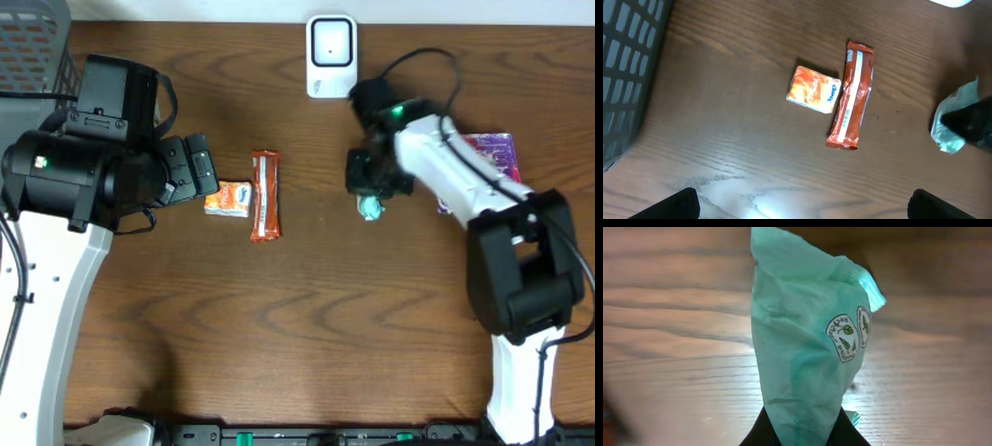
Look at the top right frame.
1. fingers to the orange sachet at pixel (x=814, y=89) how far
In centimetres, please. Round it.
25 cm
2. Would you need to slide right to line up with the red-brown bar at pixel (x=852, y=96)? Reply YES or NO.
YES
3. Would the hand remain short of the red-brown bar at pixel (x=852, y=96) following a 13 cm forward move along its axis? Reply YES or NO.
YES
